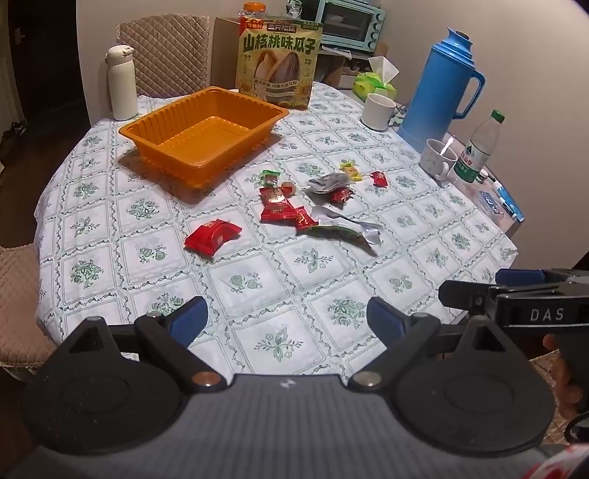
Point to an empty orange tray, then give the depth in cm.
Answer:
(147, 130), 45.3 cm

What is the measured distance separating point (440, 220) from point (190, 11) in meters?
1.45

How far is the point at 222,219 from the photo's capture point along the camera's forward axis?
396 millimetres

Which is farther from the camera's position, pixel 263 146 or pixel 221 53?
pixel 221 53

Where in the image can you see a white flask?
(120, 82)

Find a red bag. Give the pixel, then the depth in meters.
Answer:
(277, 203), 0.400 meters

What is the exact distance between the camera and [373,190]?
0.51 m

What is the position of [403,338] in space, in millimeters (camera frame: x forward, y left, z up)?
(77, -37, -34)

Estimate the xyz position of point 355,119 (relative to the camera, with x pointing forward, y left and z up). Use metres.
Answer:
(0.715, -0.193, 0.322)

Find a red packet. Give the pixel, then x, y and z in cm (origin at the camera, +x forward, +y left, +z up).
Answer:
(213,238), at (34.3, 9.5, -0.7)

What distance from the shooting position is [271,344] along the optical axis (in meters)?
0.29

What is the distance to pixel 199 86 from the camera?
1163 mm

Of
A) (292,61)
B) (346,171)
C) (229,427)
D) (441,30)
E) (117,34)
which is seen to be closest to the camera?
(229,427)

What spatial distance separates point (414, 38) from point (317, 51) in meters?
1.00

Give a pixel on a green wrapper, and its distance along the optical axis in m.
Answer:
(332, 232), 0.415 m

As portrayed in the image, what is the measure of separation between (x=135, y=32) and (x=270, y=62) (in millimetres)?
805

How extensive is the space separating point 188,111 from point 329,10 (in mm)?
1121

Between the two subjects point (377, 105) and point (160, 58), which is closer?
point (377, 105)

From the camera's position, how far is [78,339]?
0.07 m

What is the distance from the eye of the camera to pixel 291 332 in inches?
11.96

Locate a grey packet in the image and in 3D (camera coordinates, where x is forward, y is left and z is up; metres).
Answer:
(327, 184), at (0.439, -0.065, 0.079)

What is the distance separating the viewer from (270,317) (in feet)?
1.02

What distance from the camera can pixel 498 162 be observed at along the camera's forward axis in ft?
3.00
